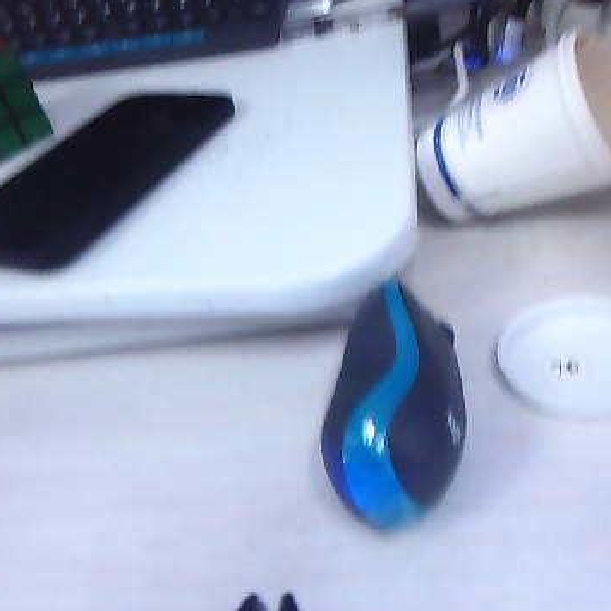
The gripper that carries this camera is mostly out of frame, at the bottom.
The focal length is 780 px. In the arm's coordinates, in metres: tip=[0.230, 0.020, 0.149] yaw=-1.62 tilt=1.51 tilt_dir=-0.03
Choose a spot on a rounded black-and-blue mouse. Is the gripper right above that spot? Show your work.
Rounded black-and-blue mouse: pixel (393, 405)
Going straight down, the gripper lands: below the picture
Gap right in the picture ≈ 0.003 m
Gap up in the picture ≈ 0.127 m
Picture right, in the arm's axes = (cos(yaw), sin(yaw)) = (cos(-1.62), sin(-1.62)) = (-0.049, -0.999)
Picture up, in the arm's axes = (-sin(yaw), cos(yaw)) = (0.999, -0.049)
Move = gap right · picture right + gap up · picture up = 0.003 · (-0.049, -0.999) + 0.127 · (0.999, -0.049) = (0.127, -0.009) m
Goal = tip + move = (0.230, 0.020) + (0.127, -0.009) = (0.357, 0.011) m
Distance to move = √(0.127² + (-0.009)²) = 0.127 m
Lined up (within 0.02 m)? 0.127 ≥ 0.02, so no
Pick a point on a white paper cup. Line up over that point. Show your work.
White paper cup: pixel (536, 127)
Going straight down, the gripper lands: below the picture
Gap right in the picture ≈ 0.074 m
Gap up in the picture ≈ 0.270 m
Picture right, in the arm's axes = (cos(yaw), sin(yaw)) = (cos(-1.62), sin(-1.62)) = (-0.049, -0.999)
Picture up, in the arm's axes = (-sin(yaw), cos(yaw)) = (0.999, -0.049)
Move = gap right · picture right + gap up · picture up = 0.074 · (-0.049, -0.999) + 0.270 · (0.999, -0.049) = (0.266, -0.087) m
Goal = tip + move = (0.230, 0.020) + (0.266, -0.087) = (0.496, -0.067) m
Distance to move = √(0.266² + (-0.087)²) = 0.280 m
Already lined up (within 0.02 m)? 0.280 ≥ 0.02, so no
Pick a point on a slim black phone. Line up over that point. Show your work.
Slim black phone: pixel (84, 179)
Going straight down, the gripper lands: below the picture
Gap right in the picture ≈ -0.142 m
Gap up in the picture ≈ 0.286 m
Picture right, in the arm's axes = (cos(yaw), sin(yaw)) = (cos(-1.62), sin(-1.62)) = (-0.049, -0.999)
Picture up, in the arm's axes = (-sin(yaw), cos(yaw)) = (0.999, -0.049)
Move = gap right · picture right + gap up · picture up = -0.142 · (-0.049, -0.999) + 0.286 · (0.999, -0.049) = (0.293, 0.128) m
Goal = tip + move = (0.230, 0.020) + (0.293, 0.128) = (0.523, 0.148) m
Distance to move = √(0.293² + 0.128²) = 0.320 m
Already lined up (within 0.02 m)? 0.320 ≥ 0.02, so no
